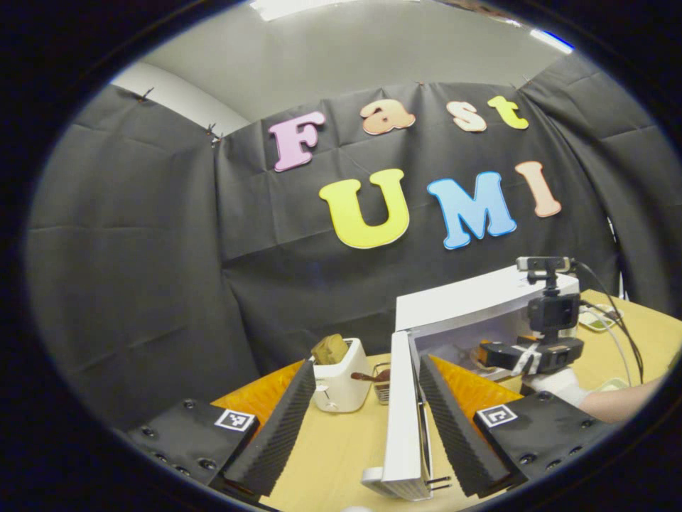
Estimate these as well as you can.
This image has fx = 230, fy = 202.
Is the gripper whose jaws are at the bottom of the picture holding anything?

No, its jaws are apart with nothing gripped between them.

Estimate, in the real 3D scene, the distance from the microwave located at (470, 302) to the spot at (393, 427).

about 373 millimeters

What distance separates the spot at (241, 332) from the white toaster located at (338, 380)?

about 546 millimeters

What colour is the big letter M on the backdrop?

Blue.

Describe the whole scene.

A gripper reaches over a light wooden table with a white toaster holding bread and a white microwave with its door open. On the right, a person's arm and a second device are near the microwave. Behind the table, black fabric is decorated with colourful letters reading "Fast UMI".

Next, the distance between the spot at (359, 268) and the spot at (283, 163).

about 654 millimeters

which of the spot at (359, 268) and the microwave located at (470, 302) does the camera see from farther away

the spot at (359, 268)

